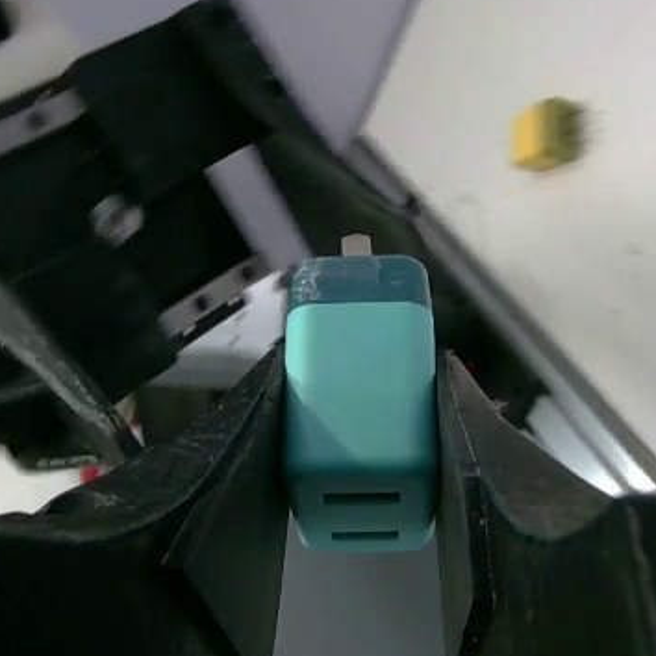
Input: is a 0.081 m opening between the fingers too small for the yellow connector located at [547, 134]?
Output: no
Input: Which side of the teal charger is the yellow connector on in the image, left or right?
Output: right
Input: In this wrist-camera image, is the yellow connector farther from the camera than the teal charger or closer to it?
Output: farther
Input: In the photo, compared with the teal charger, is the yellow connector down or up?
Output: up
